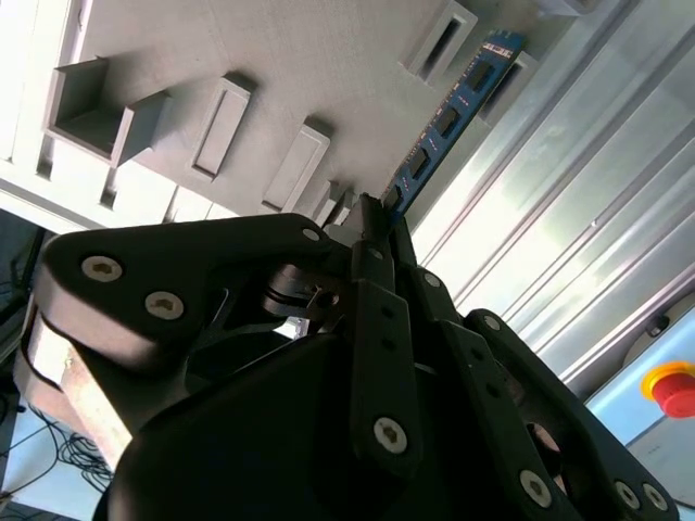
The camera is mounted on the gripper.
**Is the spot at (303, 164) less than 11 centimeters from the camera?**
No

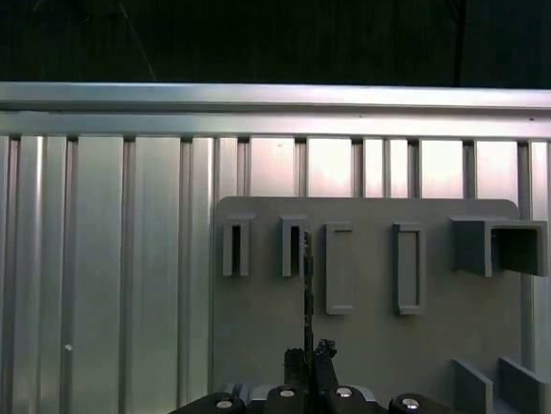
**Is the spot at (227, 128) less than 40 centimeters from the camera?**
Yes

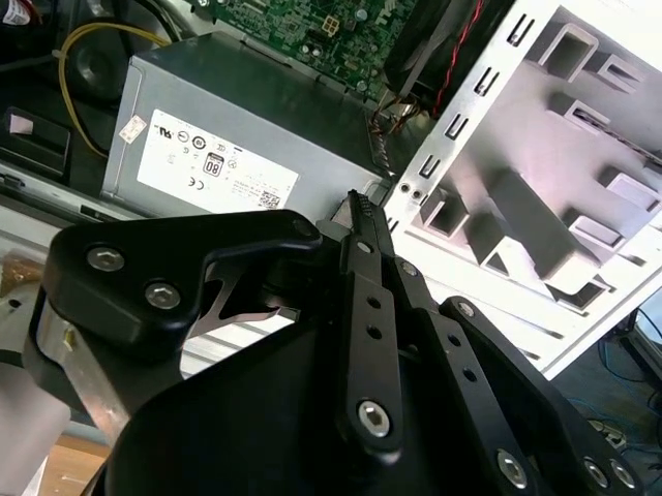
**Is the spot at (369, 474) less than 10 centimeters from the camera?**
Yes

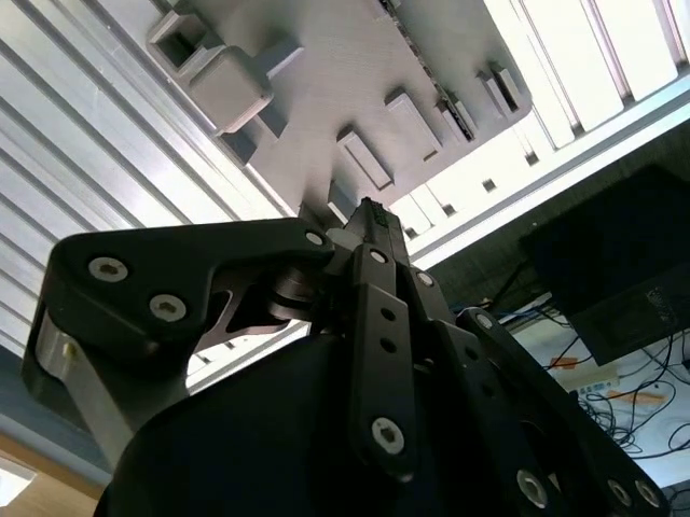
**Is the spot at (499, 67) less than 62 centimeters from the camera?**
Yes

